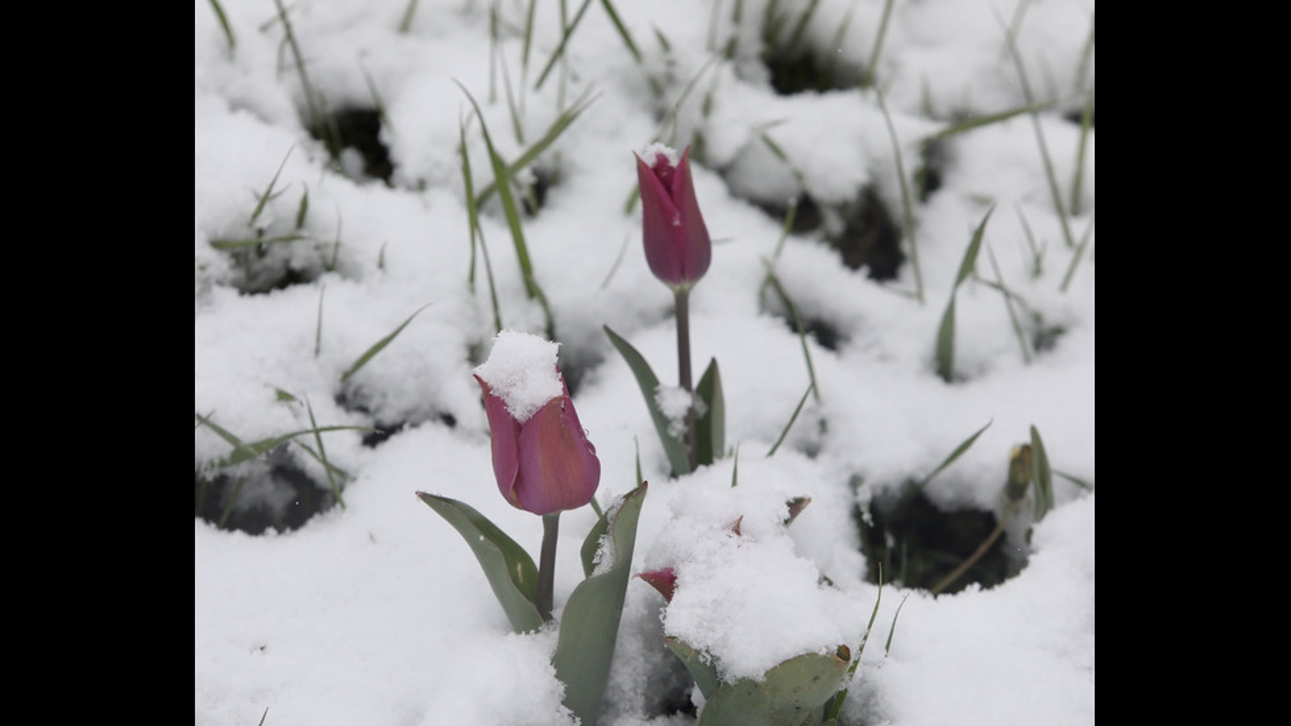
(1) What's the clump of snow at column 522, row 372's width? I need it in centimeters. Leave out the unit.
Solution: 2.5
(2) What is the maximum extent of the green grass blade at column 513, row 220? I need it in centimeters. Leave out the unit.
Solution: 10.9
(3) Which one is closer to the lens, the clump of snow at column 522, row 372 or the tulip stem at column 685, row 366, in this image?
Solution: clump of snow
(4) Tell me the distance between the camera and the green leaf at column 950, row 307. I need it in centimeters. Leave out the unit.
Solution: 62.4
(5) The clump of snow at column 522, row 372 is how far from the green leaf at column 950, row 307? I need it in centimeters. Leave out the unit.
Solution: 24.4
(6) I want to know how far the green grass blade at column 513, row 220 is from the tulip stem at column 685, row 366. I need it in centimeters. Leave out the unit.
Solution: 11.4
